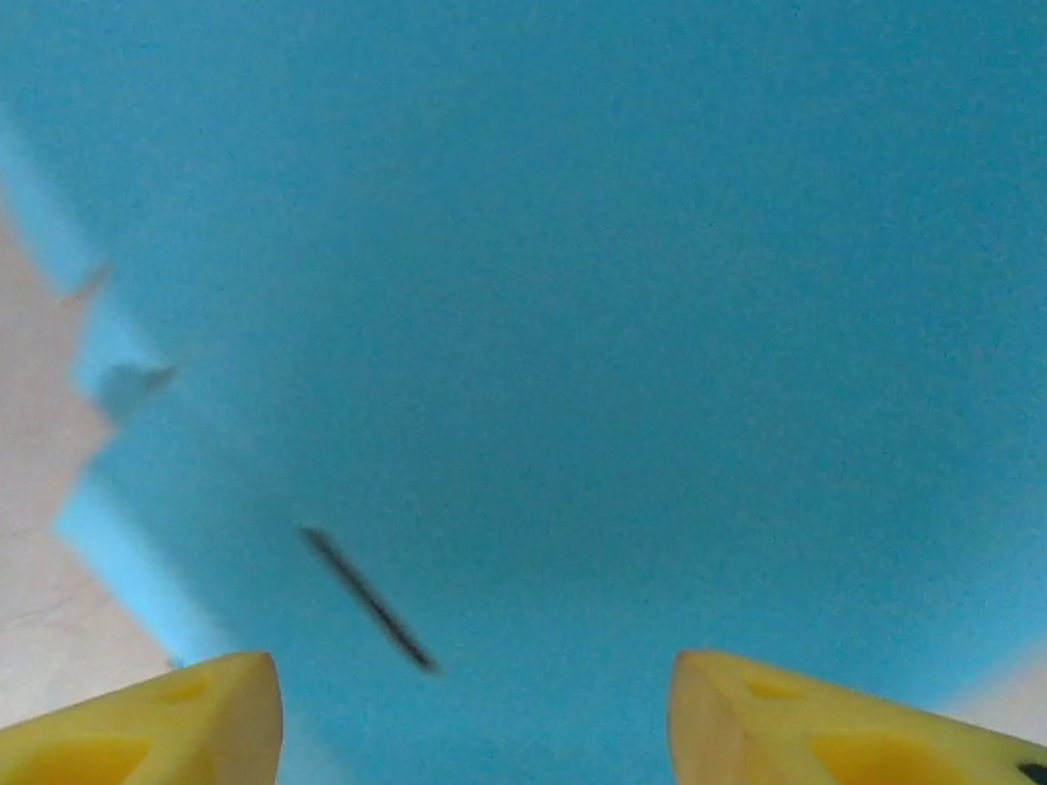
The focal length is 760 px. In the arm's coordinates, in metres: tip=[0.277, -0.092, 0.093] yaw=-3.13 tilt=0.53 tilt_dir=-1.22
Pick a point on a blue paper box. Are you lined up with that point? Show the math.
Blue paper box: at (597, 291)
Spot straight below the gripper: (538, 580)
Error right in the image ~ 0.015 m
Error up in the image ~ 0.063 m
Image right, in the arm's axes = (cos(yaw), sin(yaw)) = (cos(-3.13), sin(-3.13)) = (-1.000, -0.012)
Image up, in the arm's axes = (-sin(yaw), cos(yaw)) = (0.012, -1.000)
Move = error right * image right + error up * image up = 0.015 * (-1.000, -0.012) + 0.063 * (0.012, -1.000) = (-0.014, -0.063) m
Goal = tip + move = (0.277, -0.092) + (-0.014, -0.063) = (0.263, -0.155) m
Distance to move = sqrt((-0.014)**2 + (-0.063)**2) = 0.065 m
Lined up (within 0.02 m)? 0.065 >= 0.02, so no
